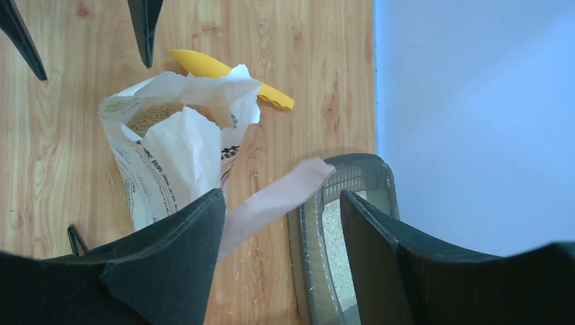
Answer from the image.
Would the yellow scoop at column 202, row 66 need to move right or left in this photo to end up aligned with the gripper? right
Does moving the yellow scoop at column 202, row 66 to where the litter box at column 362, row 176 is mean moving it farther from the camera or closer to the camera? farther
Name the horizontal direction in the image that the litter box at column 362, row 176 should be moved to align with the gripper. left
Looking at the frame, which way is the litter box at column 362, row 176 from the yellow scoop at column 202, row 66, up or down? down
